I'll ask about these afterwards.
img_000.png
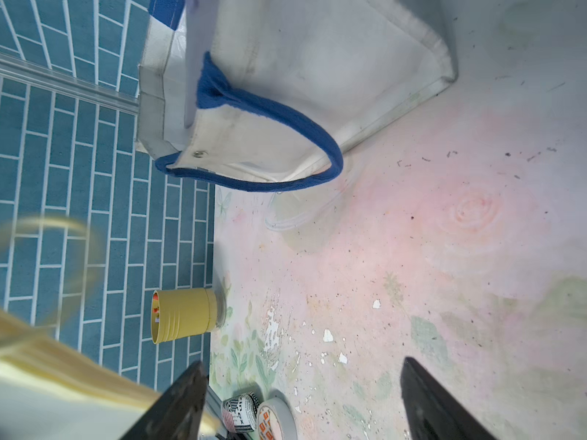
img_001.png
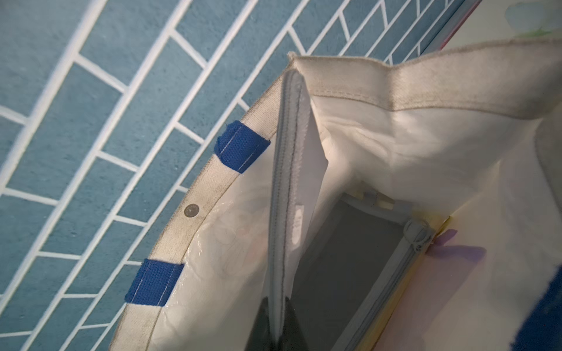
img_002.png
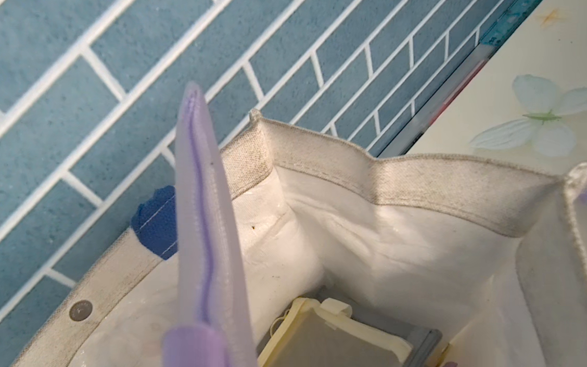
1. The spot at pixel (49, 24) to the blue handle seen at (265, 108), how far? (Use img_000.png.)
22.3 inches
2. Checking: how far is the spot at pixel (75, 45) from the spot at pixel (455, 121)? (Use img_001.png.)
10.0 inches
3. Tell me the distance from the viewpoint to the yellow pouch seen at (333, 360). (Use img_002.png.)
10.2 inches
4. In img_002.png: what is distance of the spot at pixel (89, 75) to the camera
8.2 inches
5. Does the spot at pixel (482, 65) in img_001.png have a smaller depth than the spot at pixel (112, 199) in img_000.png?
Yes
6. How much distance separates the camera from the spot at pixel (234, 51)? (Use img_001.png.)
7.8 inches
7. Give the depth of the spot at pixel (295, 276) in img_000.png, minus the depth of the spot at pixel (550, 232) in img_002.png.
11.3 inches
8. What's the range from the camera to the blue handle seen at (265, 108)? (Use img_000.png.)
7.3 inches
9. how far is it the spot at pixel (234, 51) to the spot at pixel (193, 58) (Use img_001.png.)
1.6 inches
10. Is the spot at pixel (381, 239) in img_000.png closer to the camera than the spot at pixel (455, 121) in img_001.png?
No
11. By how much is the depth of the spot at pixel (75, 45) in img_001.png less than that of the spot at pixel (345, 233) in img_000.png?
7.9 inches
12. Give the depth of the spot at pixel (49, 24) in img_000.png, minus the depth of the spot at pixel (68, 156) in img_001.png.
11.5 inches
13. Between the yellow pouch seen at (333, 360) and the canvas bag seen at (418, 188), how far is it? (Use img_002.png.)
6.1 inches
